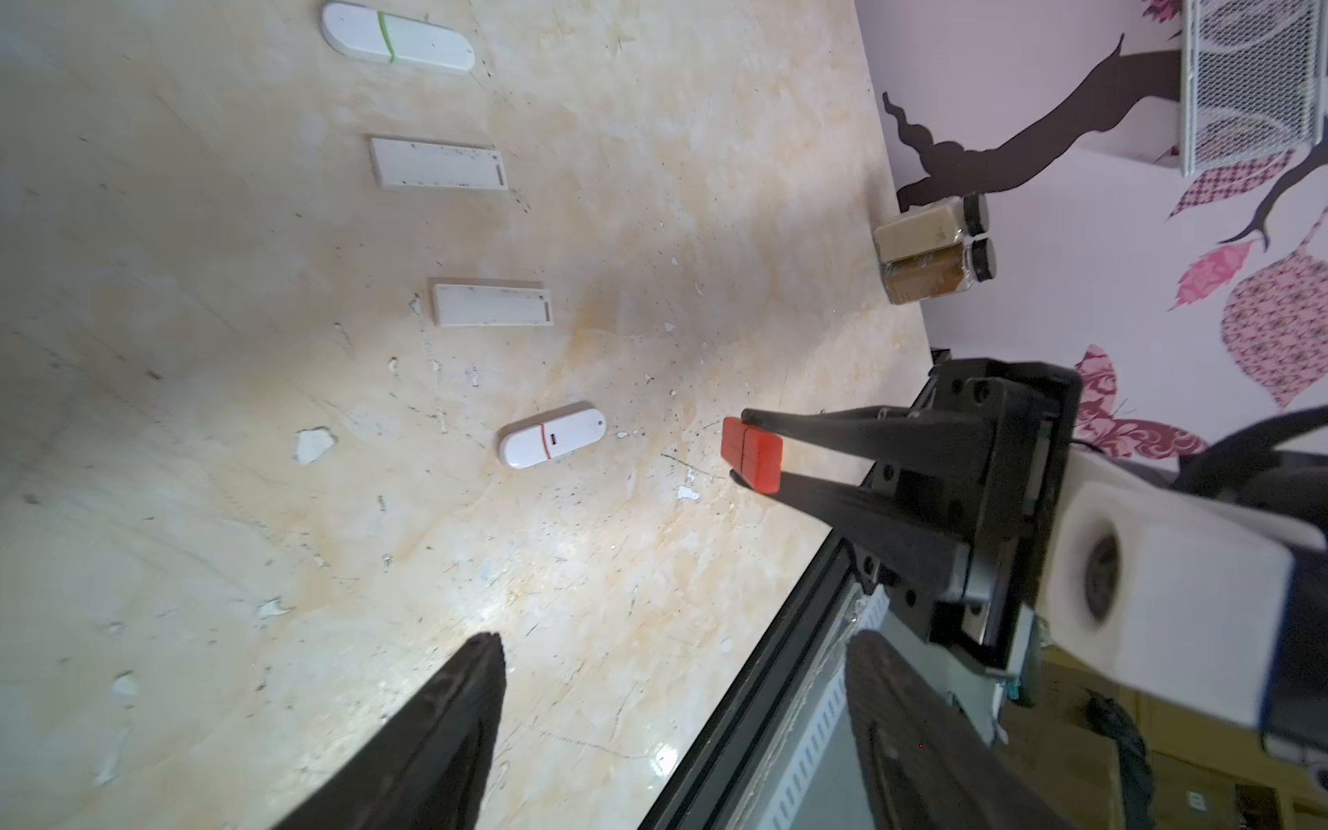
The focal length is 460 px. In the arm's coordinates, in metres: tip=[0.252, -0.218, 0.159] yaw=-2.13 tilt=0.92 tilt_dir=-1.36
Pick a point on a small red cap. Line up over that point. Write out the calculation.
Small red cap: at (749, 447)
Going straight down, the gripper lands at: (437, 553)
Offset right in the image ≈ 0.061 m
Offset up in the image ≈ 0.042 m
Image right, in the arm's axes = (cos(yaw), sin(yaw)) = (cos(-2.13), sin(-2.13)) = (-0.531, -0.848)
Image up, in the arm's axes = (-sin(yaw), cos(yaw)) = (0.848, -0.531)
Move = offset right × image right + offset up × image up = 0.061 × (-0.531, -0.848) + 0.042 × (0.848, -0.531) = (0.003, -0.074) m
Target = tip + move = (0.252, -0.218) + (0.003, -0.074) = (0.255, -0.292) m
Distance to move = √(0.003² + (-0.074)²) = 0.074 m
Lined up before moving (within 0.02 m)? 0.074 ≥ 0.02, so no
